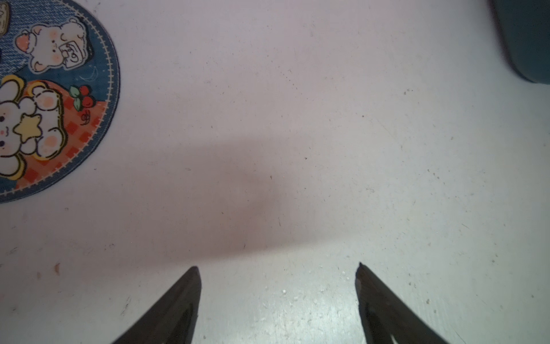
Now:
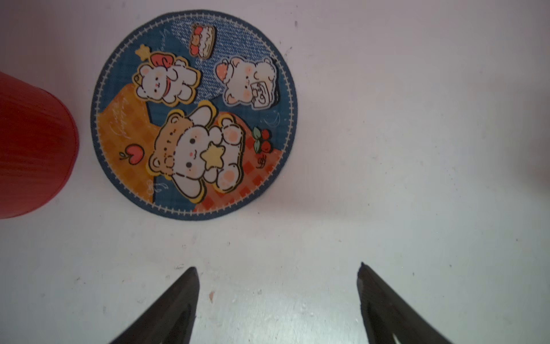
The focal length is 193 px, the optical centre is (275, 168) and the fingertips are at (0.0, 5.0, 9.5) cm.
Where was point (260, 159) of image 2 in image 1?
[84, 116]
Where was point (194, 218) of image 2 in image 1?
[18, 196]
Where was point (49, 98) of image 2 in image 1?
out of view
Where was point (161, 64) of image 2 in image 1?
out of view
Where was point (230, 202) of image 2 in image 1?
[57, 167]
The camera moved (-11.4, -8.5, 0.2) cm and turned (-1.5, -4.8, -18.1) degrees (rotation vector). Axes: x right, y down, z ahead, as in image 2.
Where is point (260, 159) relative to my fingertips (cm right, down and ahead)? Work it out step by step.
Match in image 1: (84, 116)
Lens distortion: small
Corrected for the turn = (84, 116) rotated by (1.5, 4.8, 18.1) degrees = (136, 63)
Shift in x = 136 - 260 = -124 px
Pixels from centre = 136 - 275 = -139 px
Depth = (focal length * move right - pixels from centre * move ahead) / shift = (193 * (-11.4) - (-139) * 0.2) / (-124) = (-2200.2 - (-27.8)) / (-124) = -2172.4 / (-124) = 17.5 cm
Right of the camera = (x - centre x) * depth / focal length = (260 - 275) * 17.5 / 193 = -1.4 cm
Down from the camera = (y - centre y) * depth / focal length = (159 - 168) * 17.5 / 193 = -0.8 cm
Offset = (right, down, depth) - fingertips = (-1.4, -0.8, 17.5) - (0.0, 5.0, 9.5) = (-1.4, -5.8, 8.0) cm
Between the fingers? no
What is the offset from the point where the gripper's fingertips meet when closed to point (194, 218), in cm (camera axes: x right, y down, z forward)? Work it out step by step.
Match in image 1: (18, 196)
Lens distortion: small
Corrected for the turn = (18, 196) rotated by (1.5, 4.8, 18.1) degrees = (62, 118)
Shift in x = 62 - 194 = -132 px
Pixels from centre = 62 - 275 = -213 px
Depth = (focal length * move right - pixels from centre * move ahead) / shift = (193 * (-11.4) - (-213) * 0.2) / (-132) = (-2200.2 - (-42.6)) / (-132) = -2157.6 / (-132) = 16.3 cm
Right of the camera ≈ -6.9 cm
Down from the camera ≈ 4.0 cm
Offset = (right, down, depth) - fingertips = (-6.9, 4.0, 16.3) - (0.0, 5.0, 9.5) = (-6.9, -1.0, 6.8) cm
Between the fingers? no
